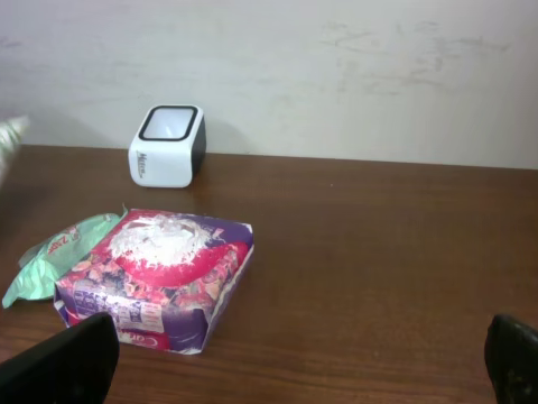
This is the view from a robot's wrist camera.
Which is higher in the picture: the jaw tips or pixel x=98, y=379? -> In the picture, the jaw tips appear higher than pixel x=98, y=379.
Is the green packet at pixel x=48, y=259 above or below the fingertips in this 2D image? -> In the 2D image, the green packet at pixel x=48, y=259 is above the fingertips.
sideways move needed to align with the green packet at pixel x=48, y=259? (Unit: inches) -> The lateral move that lines the hand up with the green packet at pixel x=48, y=259 is 8.8in to the left.
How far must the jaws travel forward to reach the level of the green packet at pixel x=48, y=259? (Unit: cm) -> To be level with the green packet at pixel x=48, y=259, the gripper must still advance 19.8cm.
